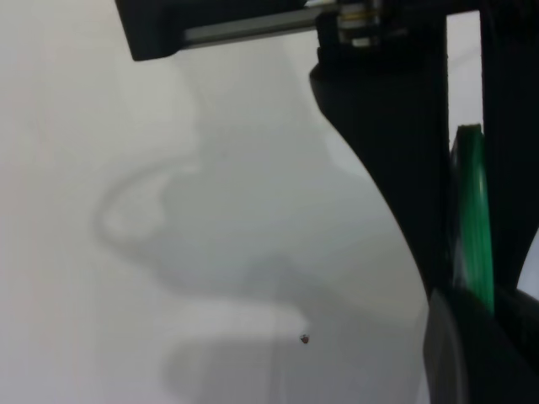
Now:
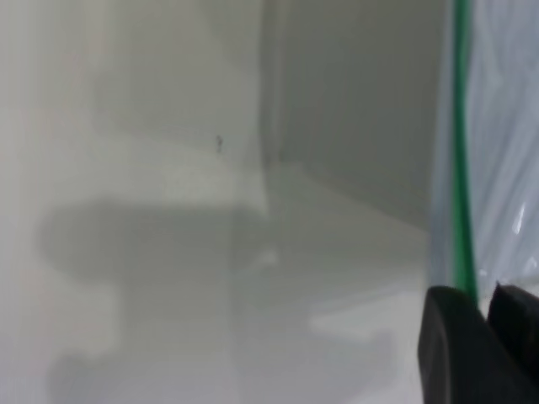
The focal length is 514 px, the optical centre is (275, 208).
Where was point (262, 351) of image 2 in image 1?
out of view
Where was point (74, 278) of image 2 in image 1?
out of view
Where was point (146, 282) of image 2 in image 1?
out of view
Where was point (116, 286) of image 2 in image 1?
out of view
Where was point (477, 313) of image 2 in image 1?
on the gripper
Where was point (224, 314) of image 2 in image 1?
out of view
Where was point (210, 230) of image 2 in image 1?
out of view
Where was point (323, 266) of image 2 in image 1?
out of view
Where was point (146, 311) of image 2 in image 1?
out of view
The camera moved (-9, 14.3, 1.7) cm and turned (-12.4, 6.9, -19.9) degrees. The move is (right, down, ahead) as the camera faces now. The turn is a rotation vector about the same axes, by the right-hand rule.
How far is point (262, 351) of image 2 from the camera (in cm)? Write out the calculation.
In image 1: out of view, so can't triangulate
Depth by eye ≈ 23.8 cm
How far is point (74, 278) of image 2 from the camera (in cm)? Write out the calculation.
In image 1: out of view, so can't triangulate
Depth by eye ≈ 22.0 cm
